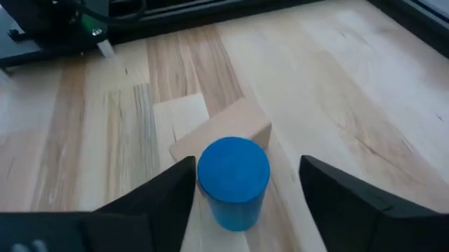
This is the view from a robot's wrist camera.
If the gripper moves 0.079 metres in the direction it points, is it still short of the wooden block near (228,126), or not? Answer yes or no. No
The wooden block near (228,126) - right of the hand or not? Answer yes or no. No
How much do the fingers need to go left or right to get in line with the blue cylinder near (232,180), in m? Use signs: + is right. -0.009
